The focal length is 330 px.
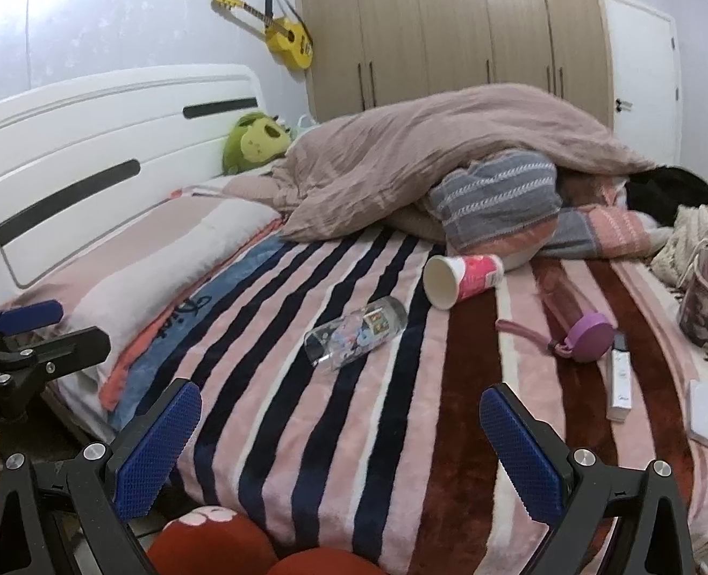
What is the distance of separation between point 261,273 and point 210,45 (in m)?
1.33

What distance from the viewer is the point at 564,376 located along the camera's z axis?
1.147ft

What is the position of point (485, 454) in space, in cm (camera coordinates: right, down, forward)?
(13.8, 17.2, 29.2)

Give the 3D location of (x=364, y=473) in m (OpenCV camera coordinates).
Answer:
(0.013, 0.190, 0.301)

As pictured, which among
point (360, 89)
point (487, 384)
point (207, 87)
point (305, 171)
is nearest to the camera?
point (487, 384)

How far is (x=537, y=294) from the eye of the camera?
50.5cm

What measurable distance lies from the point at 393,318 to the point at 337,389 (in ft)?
0.44

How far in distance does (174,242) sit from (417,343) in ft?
1.83

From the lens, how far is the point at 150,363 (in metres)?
0.44

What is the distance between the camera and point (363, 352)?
1.460 feet

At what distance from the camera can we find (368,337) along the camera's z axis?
445 mm

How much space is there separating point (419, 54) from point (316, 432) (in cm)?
223.9

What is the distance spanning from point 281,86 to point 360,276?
177.4cm

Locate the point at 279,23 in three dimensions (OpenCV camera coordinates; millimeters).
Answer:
(-428, -1618, 1514)

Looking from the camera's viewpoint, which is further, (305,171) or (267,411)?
(305,171)

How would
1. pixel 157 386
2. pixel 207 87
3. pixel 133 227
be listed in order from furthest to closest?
1. pixel 207 87
2. pixel 133 227
3. pixel 157 386

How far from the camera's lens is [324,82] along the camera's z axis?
2.02m

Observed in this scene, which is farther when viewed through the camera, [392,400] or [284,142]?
[284,142]

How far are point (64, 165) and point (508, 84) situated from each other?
1.23m

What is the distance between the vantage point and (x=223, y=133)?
1222 millimetres

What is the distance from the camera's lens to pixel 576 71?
56.60 inches

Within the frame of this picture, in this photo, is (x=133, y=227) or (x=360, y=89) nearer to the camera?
(x=133, y=227)

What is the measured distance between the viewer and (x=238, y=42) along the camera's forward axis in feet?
4.36
